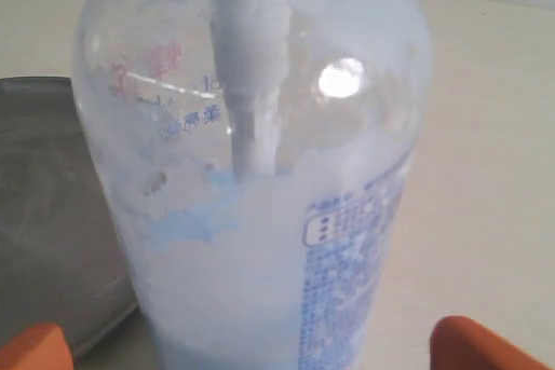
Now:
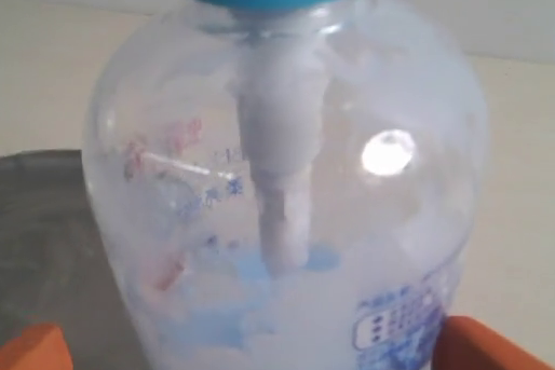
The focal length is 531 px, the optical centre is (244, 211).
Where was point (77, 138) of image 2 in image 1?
[59, 64]
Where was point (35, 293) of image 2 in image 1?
[18, 212]
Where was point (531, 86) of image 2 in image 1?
[506, 31]
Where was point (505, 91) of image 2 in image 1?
[481, 34]
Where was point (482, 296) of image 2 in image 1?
[436, 224]
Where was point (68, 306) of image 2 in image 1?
[50, 225]
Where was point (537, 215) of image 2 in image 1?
[495, 153]
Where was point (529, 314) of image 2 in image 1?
[477, 241]
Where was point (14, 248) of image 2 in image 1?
out of view
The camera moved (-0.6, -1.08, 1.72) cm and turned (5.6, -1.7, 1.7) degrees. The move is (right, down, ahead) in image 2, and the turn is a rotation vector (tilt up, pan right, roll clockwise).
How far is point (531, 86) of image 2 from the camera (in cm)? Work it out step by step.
Match in image 1: (506, 31)
Lens distortion: small
With the camera's turn undone = (506, 31) rotated by (-5.6, 1.7, -1.7) degrees = (513, 77)
Disparity in x = 513 - 531 = -18 px
Pixels from centre = 513 - 244 = 269 px
Depth = (focal length · move right - pixels from centre · move ahead) / disparity = (531 · (-0.6) - 269 · 1.72) / (-18) = (-318.6 - 462.68) / (-18) = -781.28 / (-18) = 43.4 cm
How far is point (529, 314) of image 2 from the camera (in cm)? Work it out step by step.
Match in image 1: (477, 241)
Lens distortion: small
With the camera's turn undone = (477, 241) rotated by (-5.6, 1.7, -1.7) degrees = (500, 287)
Disparity in x = 500 - 529 = -29 px
Pixels from centre = 500 - 244 = 256 px
Depth = (focal length · move right - pixels from centre · move ahead) / disparity = (531 · (-0.6) - 256 · 1.72) / (-29) = (-318.6 - 440.32) / (-29) = -758.92 / (-29) = 26.2 cm
